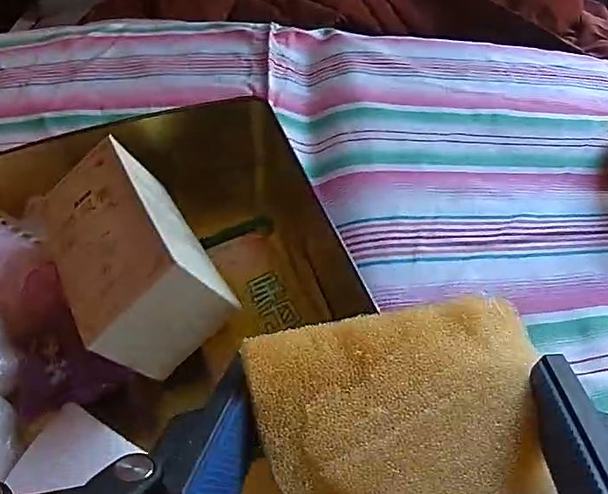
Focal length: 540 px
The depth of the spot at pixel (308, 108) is 383 millimeters.
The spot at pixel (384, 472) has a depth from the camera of 95 millimeters.
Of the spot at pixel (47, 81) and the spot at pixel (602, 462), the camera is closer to the spot at pixel (602, 462).
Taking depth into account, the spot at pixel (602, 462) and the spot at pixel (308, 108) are 345 millimeters apart.
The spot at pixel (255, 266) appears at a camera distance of 252 millimeters.
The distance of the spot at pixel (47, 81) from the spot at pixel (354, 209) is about 281 millimeters.
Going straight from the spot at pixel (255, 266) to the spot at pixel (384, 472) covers 164 millimeters.
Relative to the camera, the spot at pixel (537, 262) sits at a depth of 288 millimeters.
